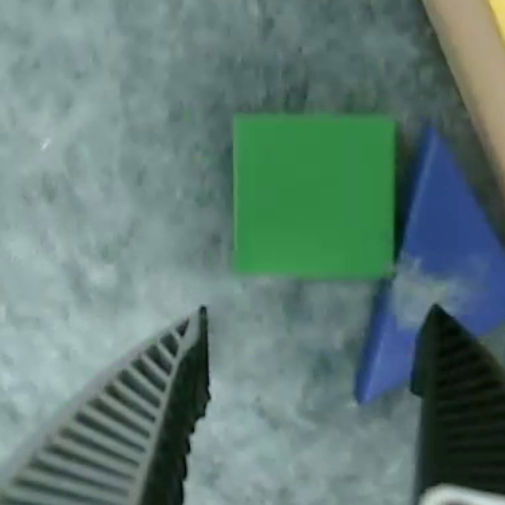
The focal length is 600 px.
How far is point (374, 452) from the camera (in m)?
0.159
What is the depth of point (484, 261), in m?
0.137
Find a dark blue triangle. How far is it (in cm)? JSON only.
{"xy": [456, 267], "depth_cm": 13.7}
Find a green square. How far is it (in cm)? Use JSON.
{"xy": [312, 176], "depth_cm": 13.2}
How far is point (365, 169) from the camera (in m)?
0.132
